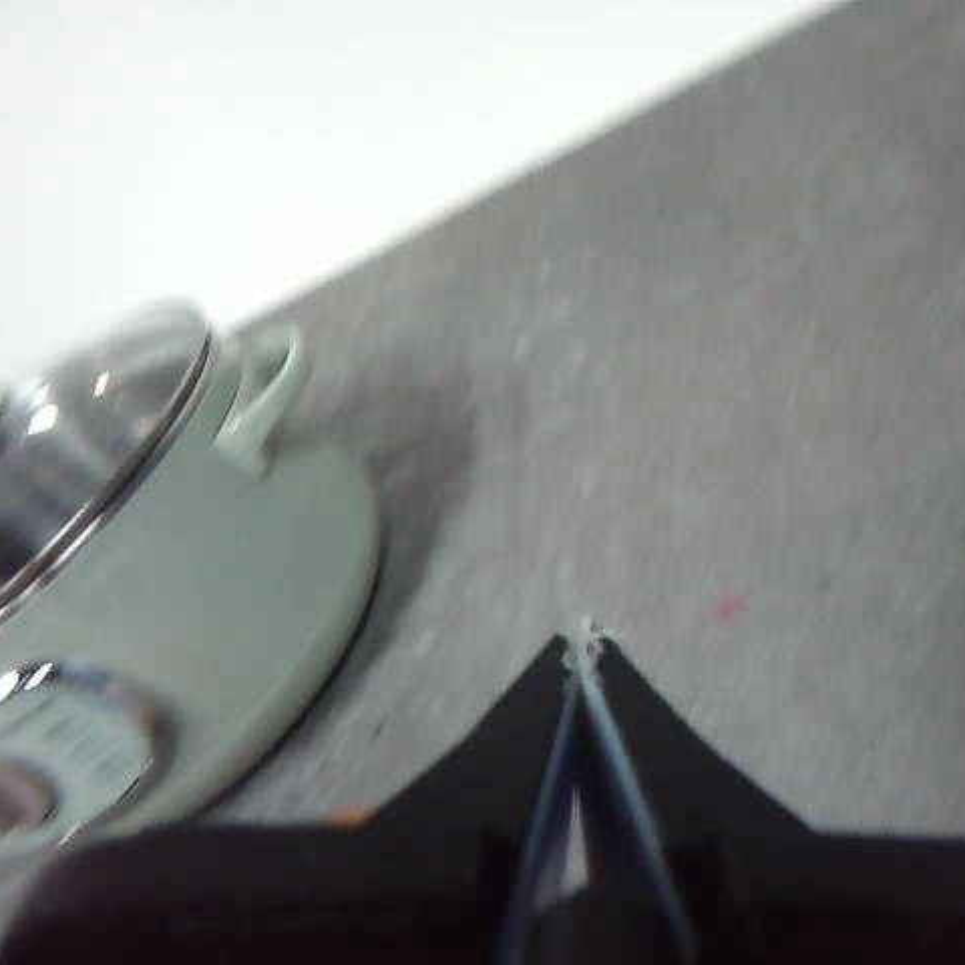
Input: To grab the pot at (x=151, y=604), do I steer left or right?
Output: Left
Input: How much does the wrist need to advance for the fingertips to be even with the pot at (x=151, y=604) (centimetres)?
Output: 18.9 centimetres
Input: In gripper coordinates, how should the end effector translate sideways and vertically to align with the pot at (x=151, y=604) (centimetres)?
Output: Left 16.4 centimetres, then down 9.6 centimetres
